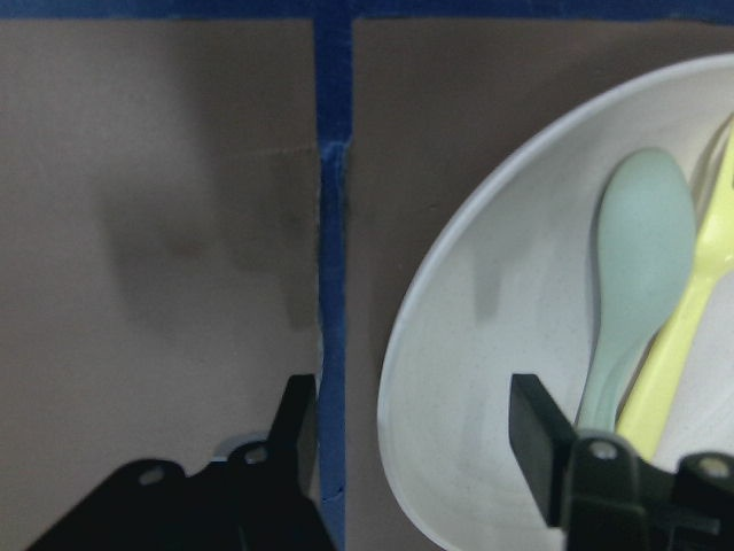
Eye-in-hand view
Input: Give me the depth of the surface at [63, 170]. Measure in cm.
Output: 13.7
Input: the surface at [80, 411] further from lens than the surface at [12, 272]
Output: Yes.
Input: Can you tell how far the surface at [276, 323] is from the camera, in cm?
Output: 17.2
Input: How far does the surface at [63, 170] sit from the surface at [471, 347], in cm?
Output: 13.9
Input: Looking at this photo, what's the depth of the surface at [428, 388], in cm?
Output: 19.3
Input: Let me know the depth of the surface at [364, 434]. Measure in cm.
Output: 20.2
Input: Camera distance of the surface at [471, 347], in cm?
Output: 19.6
